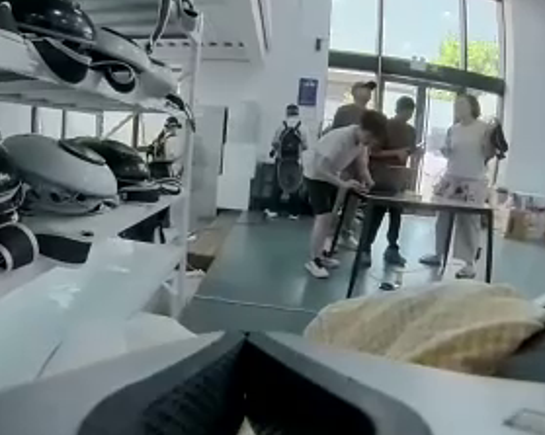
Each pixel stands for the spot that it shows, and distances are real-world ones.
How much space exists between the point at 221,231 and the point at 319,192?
1.52m

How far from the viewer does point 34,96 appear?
88.5 centimetres

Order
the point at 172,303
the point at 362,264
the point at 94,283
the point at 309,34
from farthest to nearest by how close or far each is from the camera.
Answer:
1. the point at 309,34
2. the point at 362,264
3. the point at 172,303
4. the point at 94,283

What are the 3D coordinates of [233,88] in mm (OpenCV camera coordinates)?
(-578, -1982, 4243)

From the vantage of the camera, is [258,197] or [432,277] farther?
[258,197]

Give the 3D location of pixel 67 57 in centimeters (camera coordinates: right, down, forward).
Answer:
(-38.1, -29.9, 42.9)

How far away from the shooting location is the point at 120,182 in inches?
42.20

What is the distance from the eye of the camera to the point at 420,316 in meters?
0.15

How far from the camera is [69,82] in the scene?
1.542ft

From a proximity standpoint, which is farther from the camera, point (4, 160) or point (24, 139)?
point (24, 139)

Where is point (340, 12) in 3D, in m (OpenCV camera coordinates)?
(1.199, -3.345, 4.199)

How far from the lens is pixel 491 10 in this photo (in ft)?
13.40

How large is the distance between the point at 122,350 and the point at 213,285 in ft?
4.65

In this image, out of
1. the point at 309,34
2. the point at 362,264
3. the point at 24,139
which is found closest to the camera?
the point at 24,139

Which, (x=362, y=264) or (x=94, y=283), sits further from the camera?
(x=362, y=264)

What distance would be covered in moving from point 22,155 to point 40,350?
0.58m

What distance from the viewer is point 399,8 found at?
417.8cm

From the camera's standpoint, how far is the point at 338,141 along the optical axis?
2.19 metres

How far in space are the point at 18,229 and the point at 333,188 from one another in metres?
2.27

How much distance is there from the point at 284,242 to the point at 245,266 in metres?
0.79

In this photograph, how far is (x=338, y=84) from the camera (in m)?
4.46

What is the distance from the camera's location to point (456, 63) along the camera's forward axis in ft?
14.43

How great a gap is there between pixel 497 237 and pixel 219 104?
15.895 feet
